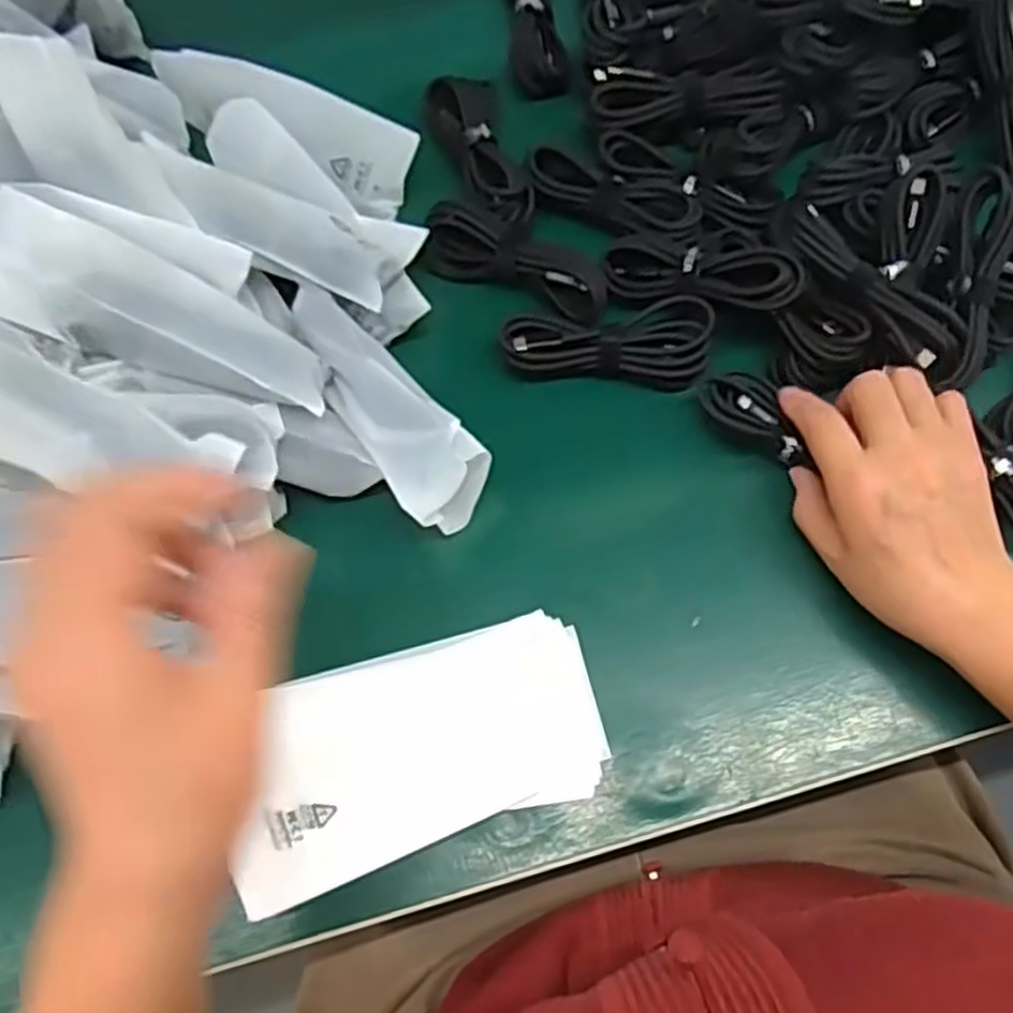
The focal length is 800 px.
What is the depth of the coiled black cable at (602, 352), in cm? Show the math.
Edges: (499, 343), (710, 343)
True size ≈ 11.3 cm
Size in the image = 710 - 499 = 211 px
Depth = focal length · true size / size in the image = 800 · 11.3 / 211 = 42.8 cm
